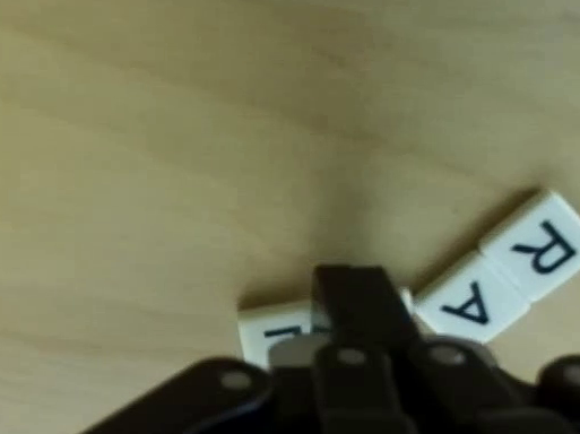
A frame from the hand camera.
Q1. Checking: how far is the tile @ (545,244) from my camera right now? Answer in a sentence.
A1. From where the picture was taken, the tile @ (545,244) is about 17.1 cm away.

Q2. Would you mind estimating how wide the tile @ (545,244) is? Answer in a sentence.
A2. In reality, the tile @ (545,244) is 1.9 cm wide.

